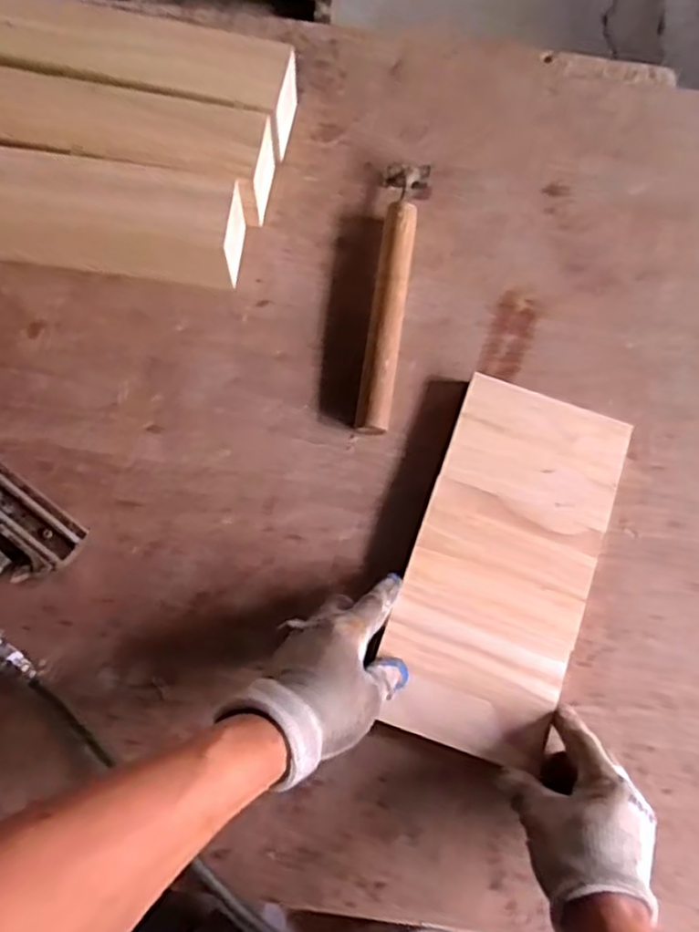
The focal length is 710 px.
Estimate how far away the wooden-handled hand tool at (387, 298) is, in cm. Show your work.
Opposite edges: (407, 164), (370, 434)
Actual span across the view ≈ 25.9 cm
Span in the image = √((407 − 370)² + (434 − 164)²) = 273 px
Distance = focal length × actual span ÷ span in the image = 710 × 25.9 ÷ 273 = 67.4 cm
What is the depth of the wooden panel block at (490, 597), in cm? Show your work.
Opposite edges: (563, 401), (446, 747)
Actual span across the view ≈ 31.4 cm
Span in the image = √((563 − 446)² + (747 − 401)²) = 365 px
Distance = focal length × actual span ÷ span in the image = 710 × 31.4 ÷ 365 = 61.1 cm
